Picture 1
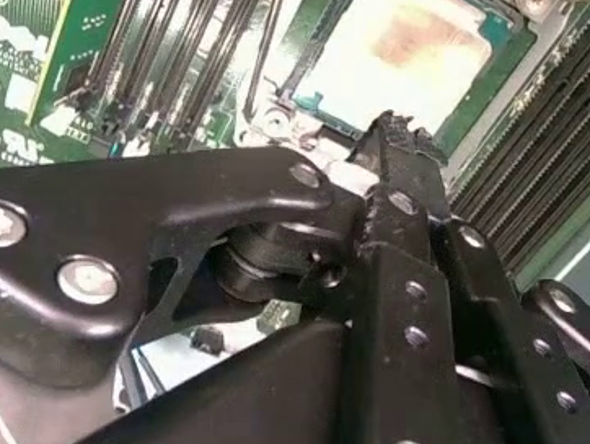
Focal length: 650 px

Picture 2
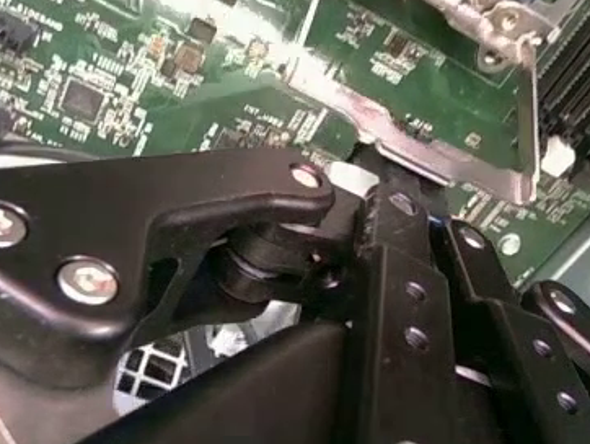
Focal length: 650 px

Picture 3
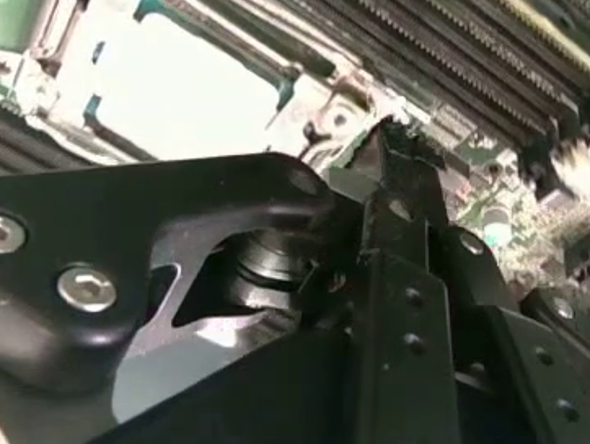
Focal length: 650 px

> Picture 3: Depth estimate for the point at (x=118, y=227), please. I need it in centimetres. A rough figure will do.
About 8cm.
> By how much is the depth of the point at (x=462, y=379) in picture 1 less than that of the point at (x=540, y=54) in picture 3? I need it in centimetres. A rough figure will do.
5cm.
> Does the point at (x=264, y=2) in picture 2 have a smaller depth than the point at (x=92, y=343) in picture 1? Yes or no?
No.
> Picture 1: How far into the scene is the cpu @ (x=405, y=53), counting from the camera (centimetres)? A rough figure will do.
About 18cm.
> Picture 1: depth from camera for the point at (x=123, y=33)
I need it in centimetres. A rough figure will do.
About 19cm.
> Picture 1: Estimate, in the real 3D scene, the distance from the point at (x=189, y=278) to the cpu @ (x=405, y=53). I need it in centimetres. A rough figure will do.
About 11cm.
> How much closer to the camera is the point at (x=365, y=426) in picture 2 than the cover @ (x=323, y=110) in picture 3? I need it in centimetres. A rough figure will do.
10cm.
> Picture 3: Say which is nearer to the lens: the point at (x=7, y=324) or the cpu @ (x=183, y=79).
The point at (x=7, y=324).
